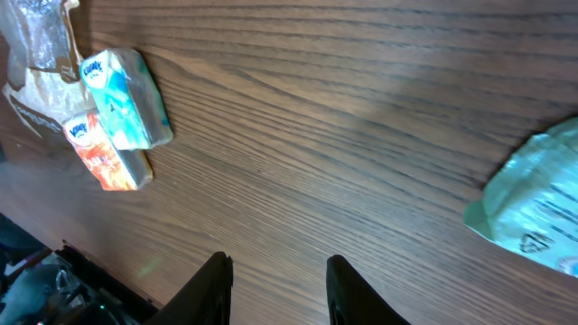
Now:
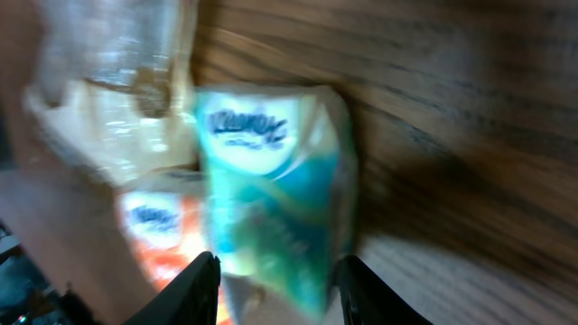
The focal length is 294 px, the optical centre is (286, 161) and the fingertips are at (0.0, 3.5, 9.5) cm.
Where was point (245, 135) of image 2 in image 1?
[93, 72]
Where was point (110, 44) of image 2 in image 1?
[40, 48]
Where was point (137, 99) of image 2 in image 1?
[60, 74]
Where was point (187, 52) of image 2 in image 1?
[75, 45]
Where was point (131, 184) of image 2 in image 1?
[67, 118]
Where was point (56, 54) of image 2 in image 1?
[15, 60]
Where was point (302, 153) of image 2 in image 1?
[110, 72]
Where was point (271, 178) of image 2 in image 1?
[106, 86]
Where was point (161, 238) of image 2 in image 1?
[83, 140]
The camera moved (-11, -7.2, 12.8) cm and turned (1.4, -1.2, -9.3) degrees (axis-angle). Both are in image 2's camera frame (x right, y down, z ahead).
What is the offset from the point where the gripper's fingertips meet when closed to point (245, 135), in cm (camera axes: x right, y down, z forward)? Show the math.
Same point in image 1: (93, 72)
Lens distortion: small
Without the rotation = (93, 72) rotated by (-1.4, 1.2, 9.3) degrees = (119, 52)
Shift in x = 119 - 245 = -126 px
Pixels from centre = 119 - 286 = -167 px
Depth = (focal length * move right - pixels from centre * move ahead) / shift = (294 * (-11) - (-167) * 12.8) / (-126) = (-3234 - (-2137.6)) / (-126) = -1096.4 / (-126) = 8.7 cm
Right of the camera = (x - centre x) * depth / focal length = (245 - 286) * 8.7 / 294 = -1.2 cm
Down from the camera = (y - centre y) * depth / focal length = (135 - 161) * 8.7 / 294 = -0.8 cm
Offset = (right, down, depth) - fingertips = (-1.2, -0.8, 8.7) - (0.0, 3.5, 9.5) = (-1.2, -4.3, -0.8) cm
Would the fingertips close on that exact spot? no
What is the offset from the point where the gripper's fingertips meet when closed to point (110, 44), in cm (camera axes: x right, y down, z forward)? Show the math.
Same point in image 1: (40, 48)
Lens distortion: small
Without the rotation = (40, 48) rotated by (-1.4, 1.2, 9.3) degrees = (73, 21)
Shift in x = 73 - 110 = -37 px
Pixels from centre = 73 - 286 = -213 px
Depth = (focal length * move right - pixels from centre * move ahead) / shift = (294 * (-11) - (-213) * 12.8) / (-37) = (-3234 - (-2726.4)) / (-37) = -507.6 / (-37) = 13.7 cm
Right of the camera = (x - centre x) * depth / focal length = (110 - 286) * 13.7 / 294 = -8.2 cm
Down from the camera = (y - centre y) * depth / focal length = (44 - 161) * 13.7 / 294 = -5.5 cm
Offset = (right, down, depth) - fingertips = (-8.2, -5.5, 13.7) - (0.0, 3.5, 9.5) = (-8.2, -9.0, 4.2) cm
Would the fingertips close on that exact spot? no
